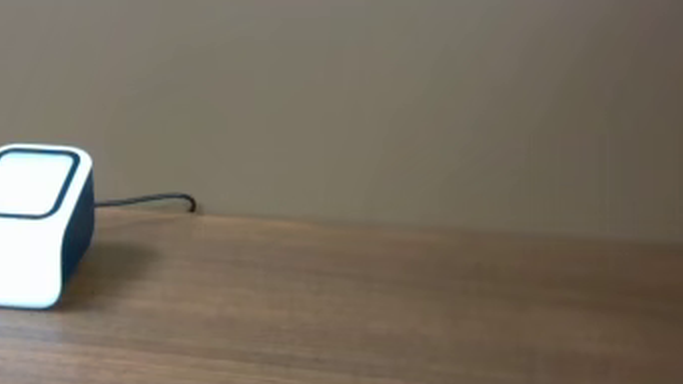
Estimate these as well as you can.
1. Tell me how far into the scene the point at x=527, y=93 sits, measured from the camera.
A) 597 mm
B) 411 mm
A
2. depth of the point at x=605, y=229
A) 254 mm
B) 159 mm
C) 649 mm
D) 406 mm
C
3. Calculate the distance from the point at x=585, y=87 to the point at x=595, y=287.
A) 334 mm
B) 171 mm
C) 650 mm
B
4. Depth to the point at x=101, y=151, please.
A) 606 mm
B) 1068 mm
A
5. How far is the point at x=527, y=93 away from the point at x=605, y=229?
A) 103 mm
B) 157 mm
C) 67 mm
B
